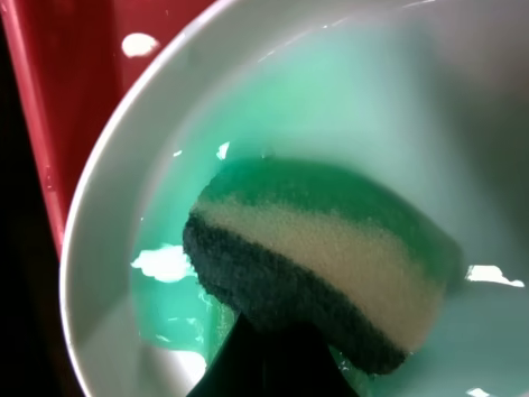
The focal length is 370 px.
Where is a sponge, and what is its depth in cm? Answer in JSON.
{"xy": [314, 251], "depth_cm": 8.2}
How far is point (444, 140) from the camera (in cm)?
7.8
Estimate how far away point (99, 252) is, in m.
0.083
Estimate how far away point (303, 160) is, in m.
0.079
